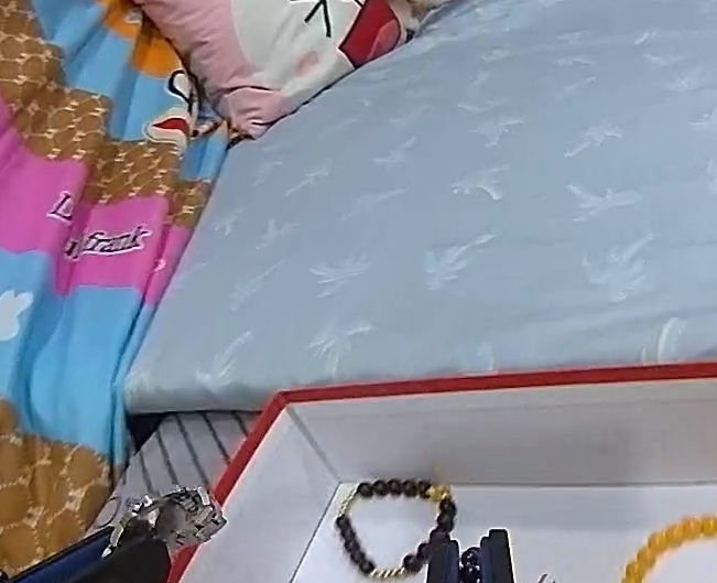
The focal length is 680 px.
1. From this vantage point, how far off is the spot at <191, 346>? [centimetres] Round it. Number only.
46
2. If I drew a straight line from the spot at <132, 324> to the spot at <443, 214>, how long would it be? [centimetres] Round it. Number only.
25
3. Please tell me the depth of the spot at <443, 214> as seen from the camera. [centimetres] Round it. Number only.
46
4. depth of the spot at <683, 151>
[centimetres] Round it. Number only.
40
